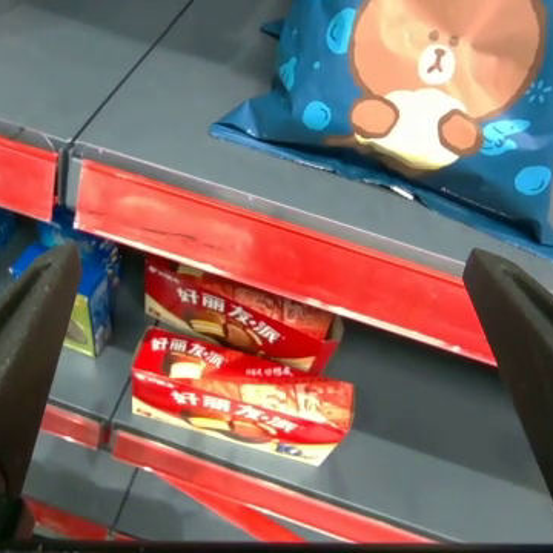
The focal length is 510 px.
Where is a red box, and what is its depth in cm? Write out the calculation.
Position in the image: (214, 390)
Endpoints: (134, 366), (349, 429)
Span in pixels = √((349 - 134)² + (429 - 366)²) = 224 px
Real span ≈ 23.3 cm
Distance from the camera = focal length × real span / span in pixels = 510 × 23.3 / 224 = 53.0 cm
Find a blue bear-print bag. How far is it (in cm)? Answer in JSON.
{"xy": [421, 100], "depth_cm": 24.6}
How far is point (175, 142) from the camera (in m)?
0.289
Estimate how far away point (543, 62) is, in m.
0.233
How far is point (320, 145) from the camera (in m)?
0.276
